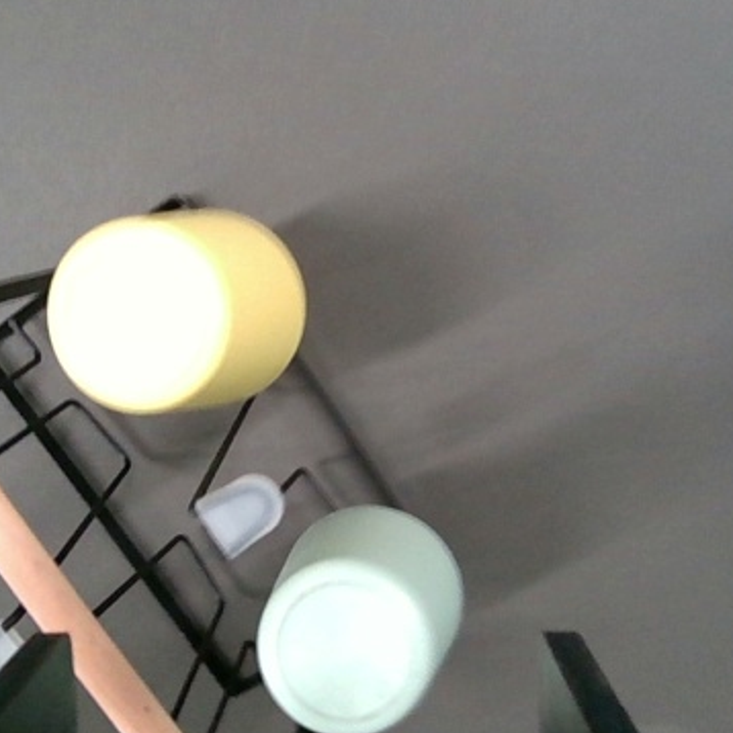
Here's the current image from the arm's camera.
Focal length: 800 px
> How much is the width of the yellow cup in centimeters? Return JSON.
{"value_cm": 5.7}
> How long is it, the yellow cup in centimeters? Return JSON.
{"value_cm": 8.8}
